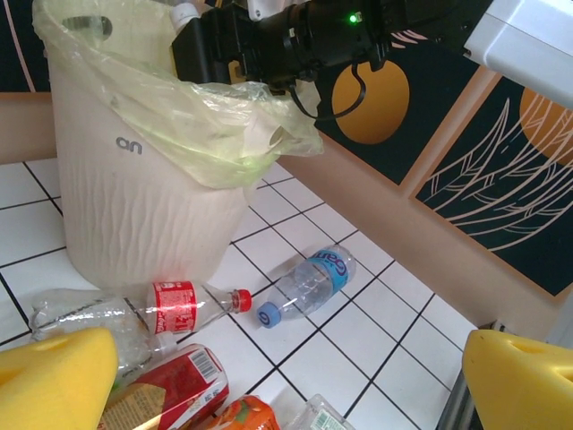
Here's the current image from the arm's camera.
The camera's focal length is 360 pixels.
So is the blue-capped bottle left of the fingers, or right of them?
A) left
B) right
B) right
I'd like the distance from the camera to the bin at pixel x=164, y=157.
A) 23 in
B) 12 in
B) 12 in
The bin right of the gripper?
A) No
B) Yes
A) No
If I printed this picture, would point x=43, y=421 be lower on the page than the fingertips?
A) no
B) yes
B) yes
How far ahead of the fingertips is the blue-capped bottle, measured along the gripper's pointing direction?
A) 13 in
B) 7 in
A) 13 in
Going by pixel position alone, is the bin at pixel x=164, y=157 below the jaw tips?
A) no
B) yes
A) no
